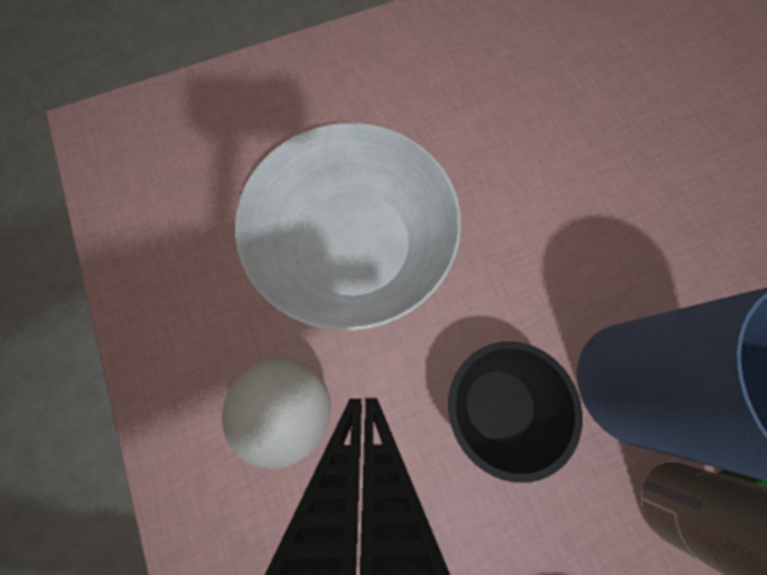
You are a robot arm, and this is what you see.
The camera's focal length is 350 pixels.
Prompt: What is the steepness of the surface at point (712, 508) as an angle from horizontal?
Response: 90 deg

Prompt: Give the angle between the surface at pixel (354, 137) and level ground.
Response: 55 deg

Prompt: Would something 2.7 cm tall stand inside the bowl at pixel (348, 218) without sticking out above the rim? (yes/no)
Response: yes

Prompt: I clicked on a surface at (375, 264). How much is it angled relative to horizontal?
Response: 0 deg

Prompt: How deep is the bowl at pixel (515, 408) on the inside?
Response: 2.9 cm

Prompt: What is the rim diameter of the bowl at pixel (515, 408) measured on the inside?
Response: 7.6 cm

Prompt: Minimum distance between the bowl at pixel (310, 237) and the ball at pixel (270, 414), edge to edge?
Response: 2.6 cm

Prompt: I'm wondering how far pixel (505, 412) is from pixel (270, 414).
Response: 16.1 cm

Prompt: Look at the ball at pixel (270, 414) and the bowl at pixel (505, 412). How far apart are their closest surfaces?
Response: 7.5 cm

